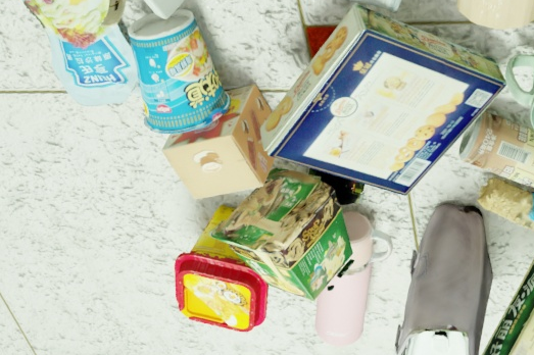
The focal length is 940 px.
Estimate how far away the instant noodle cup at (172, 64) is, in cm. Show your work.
Edges: (176, 11), (200, 130)
Real span across the view: about 13.0 cm
Span in pixels = sqrt((200 - 176)^2 + (130 - 11)^2) = 121 px
Depth = focal length * real span / span in pixels = 940 * 13.0 / 121 = 101.0 cm
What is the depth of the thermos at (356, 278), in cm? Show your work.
Edges: (368, 217), (329, 343)
Real span across the view: about 16.7 cm
Span in pixels = sqrt((368 - 329)^2 + (343 - 217)^2) = 132 px
Depth = focal length * real span / span in pixels = 940 * 16.7 / 132 = 118.9 cm
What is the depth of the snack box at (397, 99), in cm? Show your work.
Edges: (264, 148), (502, 75)
Real span across the view: about 25.1 cm
Span in pixels = sqrt((502 - 264)^2 + (148 - 75)^2) = 249 px
Depth = focal length * real span / span in pixels = 940 * 25.1 / 249 = 94.8 cm
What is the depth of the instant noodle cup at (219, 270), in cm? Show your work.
Edges: (222, 204), (222, 327)
Real span across the view: about 15.3 cm
Span in pixels = 327 - 204 = 123 px
Depth = focal length * real span / span in pixels = 940 * 15.3 / 123 = 116.9 cm
